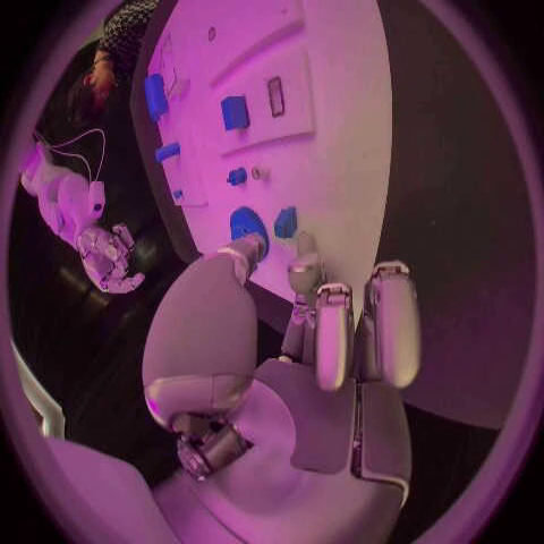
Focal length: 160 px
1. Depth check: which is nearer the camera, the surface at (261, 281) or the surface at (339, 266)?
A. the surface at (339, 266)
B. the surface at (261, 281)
A
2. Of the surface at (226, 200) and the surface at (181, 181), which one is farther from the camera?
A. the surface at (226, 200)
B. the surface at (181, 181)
B
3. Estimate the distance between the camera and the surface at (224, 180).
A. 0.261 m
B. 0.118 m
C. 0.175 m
C
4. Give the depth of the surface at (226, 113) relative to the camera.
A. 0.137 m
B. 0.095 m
B
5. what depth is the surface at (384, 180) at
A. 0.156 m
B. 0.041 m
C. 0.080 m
C
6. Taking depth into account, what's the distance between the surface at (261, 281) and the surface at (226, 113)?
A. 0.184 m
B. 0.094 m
A
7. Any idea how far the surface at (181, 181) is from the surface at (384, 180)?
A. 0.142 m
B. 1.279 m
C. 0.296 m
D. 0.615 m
C
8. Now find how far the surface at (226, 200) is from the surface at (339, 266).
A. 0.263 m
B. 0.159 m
B
